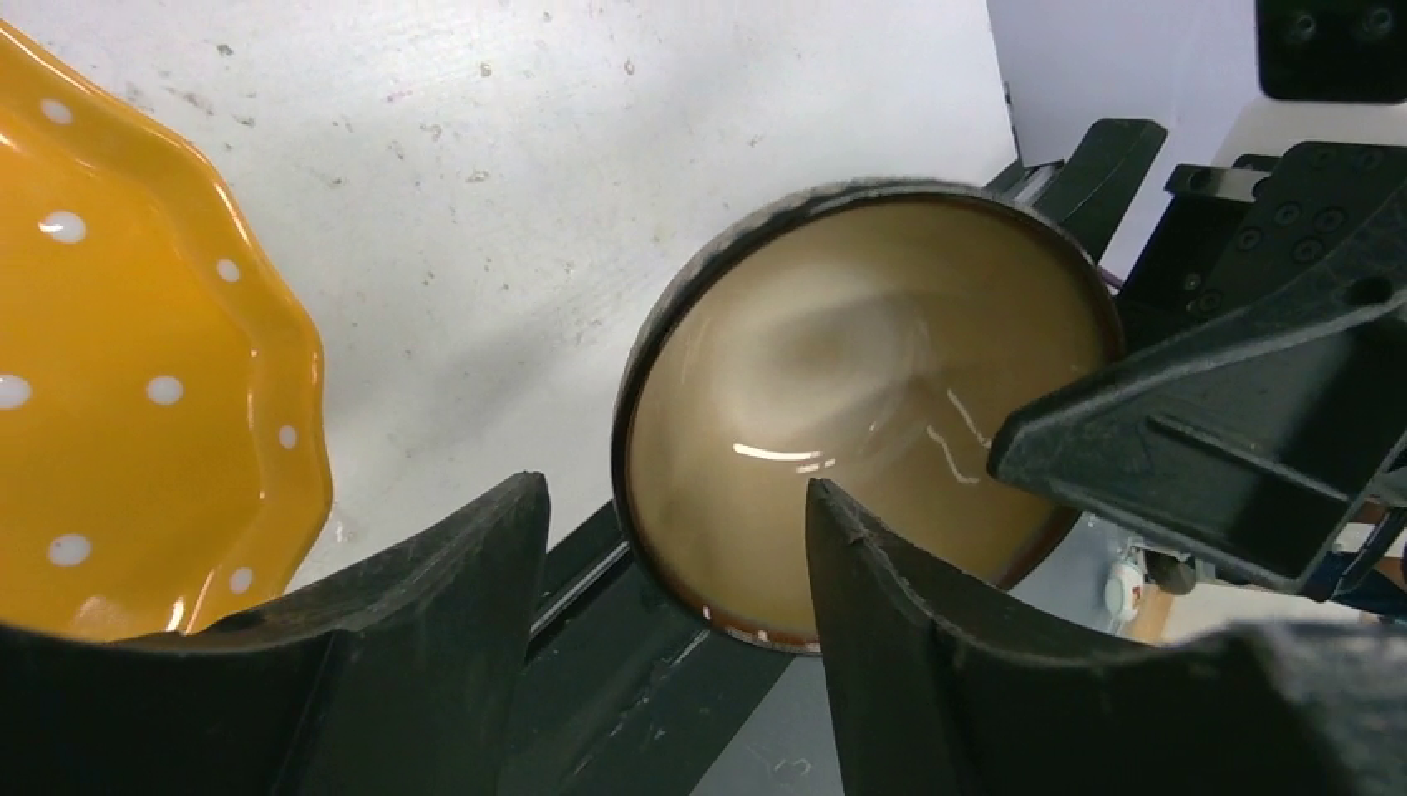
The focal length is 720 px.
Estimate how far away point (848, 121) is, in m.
0.47
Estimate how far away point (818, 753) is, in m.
0.46
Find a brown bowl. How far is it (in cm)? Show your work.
Position in the image: (891, 307)
Edges: (614, 486), (1116, 320)
Span in the image = √((1116 - 614)² + (486 - 320)²) = 529 px
Physical span ≈ 11.3 cm
Distance = focal length × physical span / span in the image = 720 × 11.3 / 529 = 15.4 cm
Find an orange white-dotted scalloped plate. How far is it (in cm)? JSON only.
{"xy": [163, 456], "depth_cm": 18.7}
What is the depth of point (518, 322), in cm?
31.0
